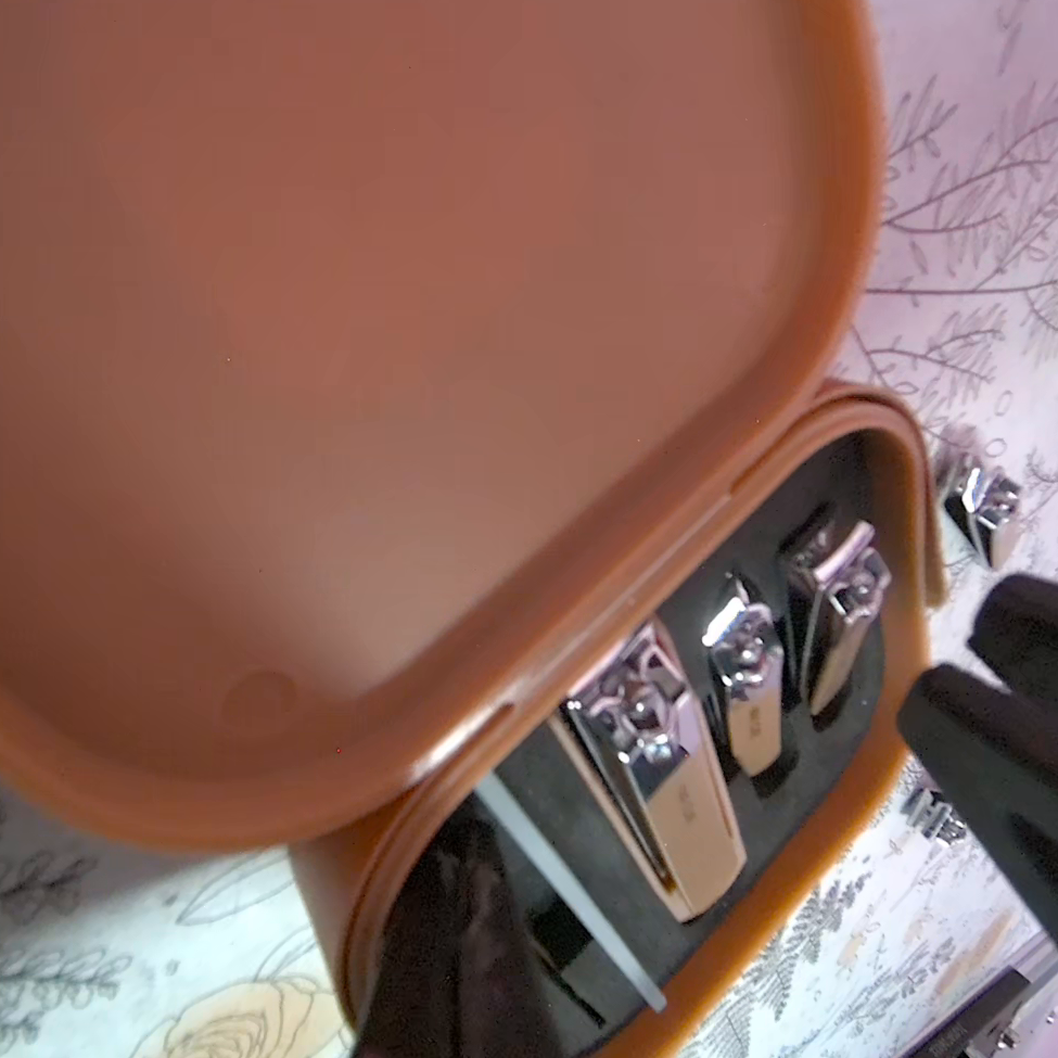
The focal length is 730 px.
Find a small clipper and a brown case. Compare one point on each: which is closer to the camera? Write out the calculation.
Small clipper: at (631, 729), depth ~ 9.6 cm
Brown case: at (167, 209), depth ~ 6.0 cm
Depths: 6.0 < 9.6
Closer: brown case
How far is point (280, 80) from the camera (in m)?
0.061
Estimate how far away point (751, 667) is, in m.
0.111
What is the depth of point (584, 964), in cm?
11.0
